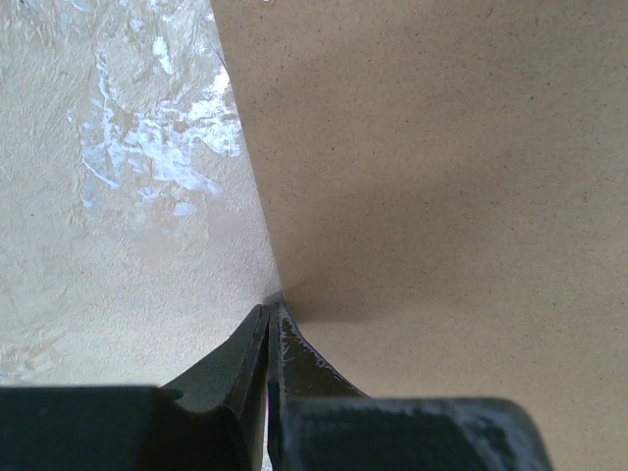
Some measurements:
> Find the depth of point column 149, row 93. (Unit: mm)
115 mm
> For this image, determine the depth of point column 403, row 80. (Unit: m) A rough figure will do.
0.10 m
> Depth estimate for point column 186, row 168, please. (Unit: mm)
126 mm
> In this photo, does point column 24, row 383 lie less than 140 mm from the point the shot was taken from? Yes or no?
No
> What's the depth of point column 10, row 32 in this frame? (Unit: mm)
110 mm
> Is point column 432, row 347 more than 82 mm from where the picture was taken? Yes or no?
Yes
